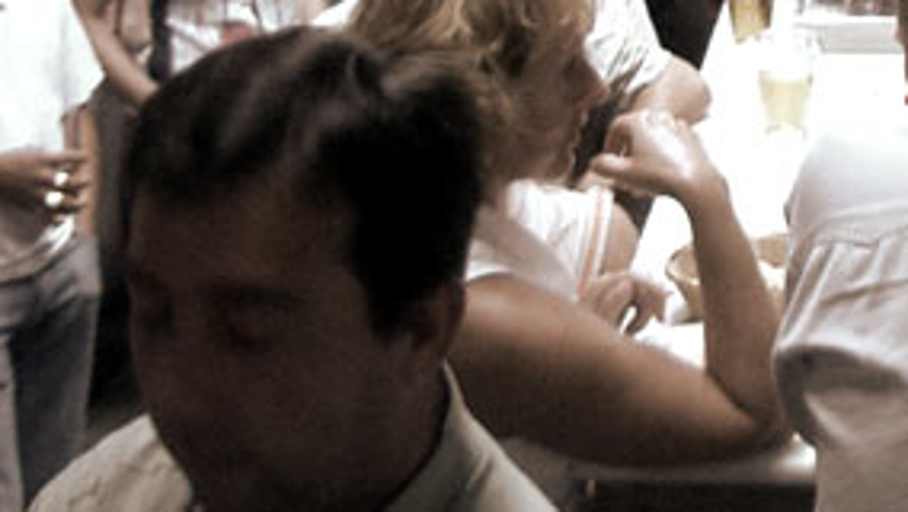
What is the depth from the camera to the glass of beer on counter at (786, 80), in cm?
367.2
